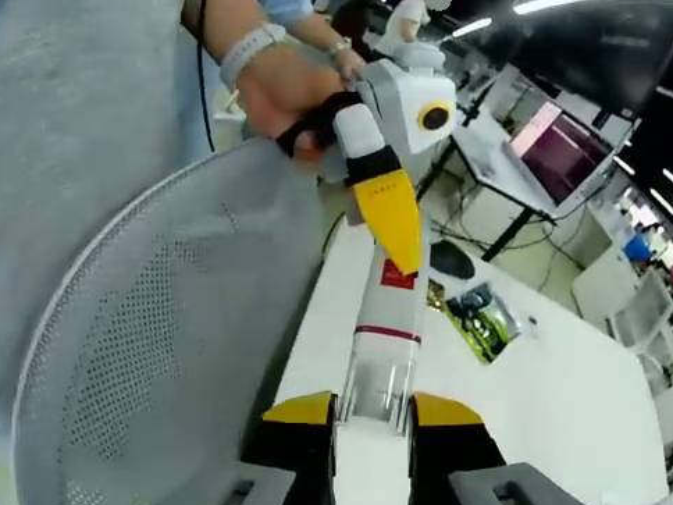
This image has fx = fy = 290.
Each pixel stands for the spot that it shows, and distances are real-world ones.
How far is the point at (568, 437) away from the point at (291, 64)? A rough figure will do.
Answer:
distance from the point at (568, 437) to the point at (291, 64) is roughly 61 cm
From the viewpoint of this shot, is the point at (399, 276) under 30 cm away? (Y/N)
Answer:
Y
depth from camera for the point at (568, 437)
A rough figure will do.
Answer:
The distance from the camera to the point at (568, 437) is 29 cm.
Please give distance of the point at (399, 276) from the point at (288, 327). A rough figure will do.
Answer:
The segment joining the point at (399, 276) and the point at (288, 327) has a length of 21 cm.
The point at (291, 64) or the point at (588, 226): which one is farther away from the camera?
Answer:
Comparing how far the point at (291, 64) and the point at (588, 226) are from the camera, the farther is the point at (588, 226).
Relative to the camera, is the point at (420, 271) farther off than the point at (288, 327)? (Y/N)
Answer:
N
